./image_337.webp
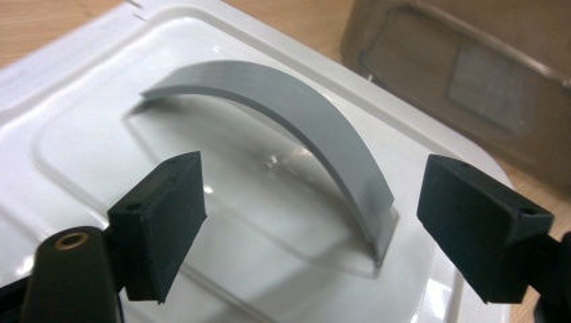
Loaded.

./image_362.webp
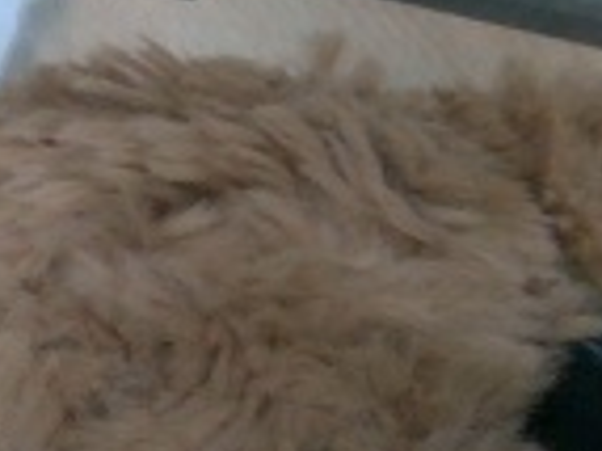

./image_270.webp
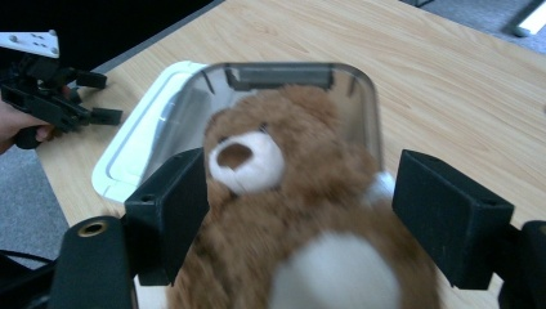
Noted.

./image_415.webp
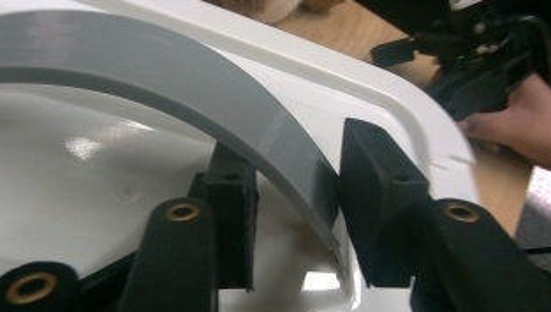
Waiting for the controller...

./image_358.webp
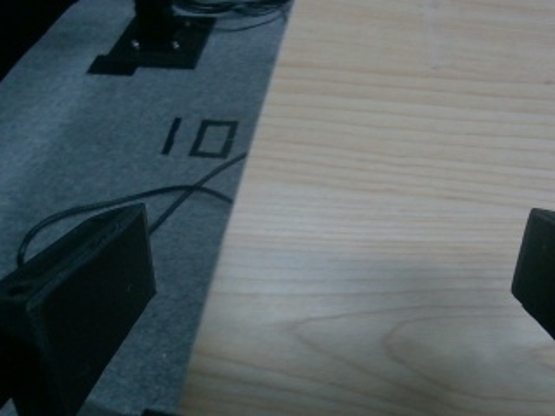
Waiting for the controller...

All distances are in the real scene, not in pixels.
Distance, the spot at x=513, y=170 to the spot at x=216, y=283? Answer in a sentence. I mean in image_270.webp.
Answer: The actual distance between the spot at x=513, y=170 and the spot at x=216, y=283 is close to 32.9 centimetres.
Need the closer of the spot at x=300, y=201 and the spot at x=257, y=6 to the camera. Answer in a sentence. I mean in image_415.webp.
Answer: For the spot at x=300, y=201 versus the spot at x=257, y=6, closer to the camera is the spot at x=300, y=201.
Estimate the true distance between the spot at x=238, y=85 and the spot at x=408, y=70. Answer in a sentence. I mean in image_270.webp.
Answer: A straight line from the spot at x=238, y=85 to the spot at x=408, y=70 would be 26.4 centimetres long.
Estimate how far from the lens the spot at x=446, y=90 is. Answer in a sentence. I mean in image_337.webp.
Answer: The camera's distance to the spot at x=446, y=90 comes out to 19.4 centimetres.
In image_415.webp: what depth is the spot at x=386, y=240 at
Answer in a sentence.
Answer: The spot at x=386, y=240 has a depth from the camera of 8.3 centimetres.
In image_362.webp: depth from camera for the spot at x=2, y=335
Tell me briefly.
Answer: The depth of the spot at x=2, y=335 is 8.3 centimetres.
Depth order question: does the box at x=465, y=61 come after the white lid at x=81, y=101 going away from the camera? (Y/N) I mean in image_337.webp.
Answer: Y
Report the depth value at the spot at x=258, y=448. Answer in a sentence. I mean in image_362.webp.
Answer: The estimated depth of the spot at x=258, y=448 from the camera is 8.2 centimetres.
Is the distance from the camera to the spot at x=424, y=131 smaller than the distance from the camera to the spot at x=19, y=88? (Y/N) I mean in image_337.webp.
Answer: N
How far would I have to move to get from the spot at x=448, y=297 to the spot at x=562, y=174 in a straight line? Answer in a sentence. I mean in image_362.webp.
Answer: The direct distance between the spot at x=448, y=297 and the spot at x=562, y=174 works out to 1.8 centimetres.
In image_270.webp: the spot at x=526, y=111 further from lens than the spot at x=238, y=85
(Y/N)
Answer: Y
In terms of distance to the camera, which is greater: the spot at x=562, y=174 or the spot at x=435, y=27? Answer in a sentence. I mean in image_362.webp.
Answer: Between the spot at x=435, y=27 and the spot at x=562, y=174, the one that lies farther from the camera is the spot at x=435, y=27.
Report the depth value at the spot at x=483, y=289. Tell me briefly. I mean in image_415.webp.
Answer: The depth of the spot at x=483, y=289 is 5.6 centimetres.
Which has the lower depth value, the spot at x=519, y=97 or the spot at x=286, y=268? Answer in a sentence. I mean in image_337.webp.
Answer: When the spot at x=519, y=97 and the spot at x=286, y=268 are compared by distance to the camera, the closer is the spot at x=286, y=268.
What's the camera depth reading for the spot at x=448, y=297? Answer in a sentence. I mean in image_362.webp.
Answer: The spot at x=448, y=297 lies at roughly 9.1 centimetres from the camera.
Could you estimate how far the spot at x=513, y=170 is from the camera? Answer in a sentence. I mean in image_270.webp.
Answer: The distance between the lens and the spot at x=513, y=170 is 30.0 centimetres.
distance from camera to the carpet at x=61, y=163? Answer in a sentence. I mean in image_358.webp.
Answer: From where the picture was taken, the carpet at x=61, y=163 is about 96.1 centimetres away.
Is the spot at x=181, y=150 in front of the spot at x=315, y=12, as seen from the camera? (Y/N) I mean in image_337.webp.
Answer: Y
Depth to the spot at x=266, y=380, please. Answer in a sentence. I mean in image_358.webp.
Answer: As far as I can tell, the spot at x=266, y=380 is 10.6 centimetres from the camera.
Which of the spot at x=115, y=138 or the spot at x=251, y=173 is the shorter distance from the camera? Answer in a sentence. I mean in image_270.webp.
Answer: In the depth comparison of the spot at x=115, y=138 and the spot at x=251, y=173, the closer one is the spot at x=251, y=173.
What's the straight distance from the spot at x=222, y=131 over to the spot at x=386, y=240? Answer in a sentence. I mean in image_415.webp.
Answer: distance from the spot at x=222, y=131 to the spot at x=386, y=240 is roughly 4.2 centimetres
